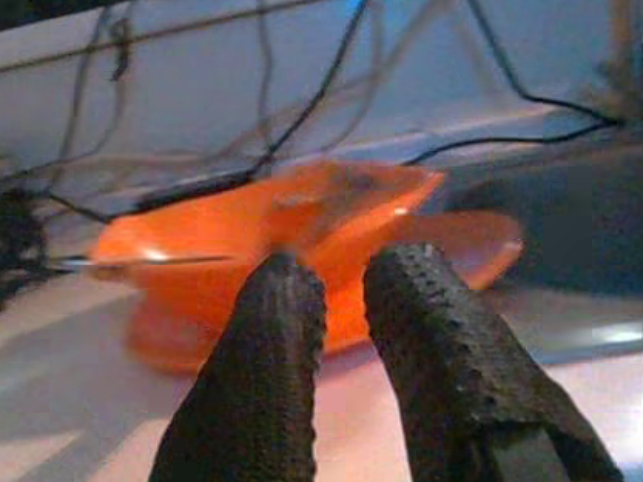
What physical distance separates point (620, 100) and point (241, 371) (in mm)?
678

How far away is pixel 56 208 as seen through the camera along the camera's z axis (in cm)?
70.1

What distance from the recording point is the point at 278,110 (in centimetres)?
68.2

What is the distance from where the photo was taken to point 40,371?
35.6 centimetres

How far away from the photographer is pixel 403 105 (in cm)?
69.4

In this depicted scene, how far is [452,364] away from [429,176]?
0.27 m

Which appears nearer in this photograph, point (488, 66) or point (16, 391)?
point (16, 391)

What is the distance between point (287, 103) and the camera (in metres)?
0.68

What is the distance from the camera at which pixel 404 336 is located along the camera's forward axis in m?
0.09

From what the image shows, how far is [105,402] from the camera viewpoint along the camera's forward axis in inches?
11.97

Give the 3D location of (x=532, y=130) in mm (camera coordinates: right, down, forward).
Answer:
(227, -119, 680)

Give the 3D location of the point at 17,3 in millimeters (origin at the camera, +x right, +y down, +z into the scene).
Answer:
(-355, -277, 714)

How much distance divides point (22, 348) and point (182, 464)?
387mm

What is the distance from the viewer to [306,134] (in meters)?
0.71

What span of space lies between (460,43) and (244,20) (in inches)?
9.02

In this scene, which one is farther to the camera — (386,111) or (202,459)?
(386,111)

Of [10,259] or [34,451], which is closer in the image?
[34,451]
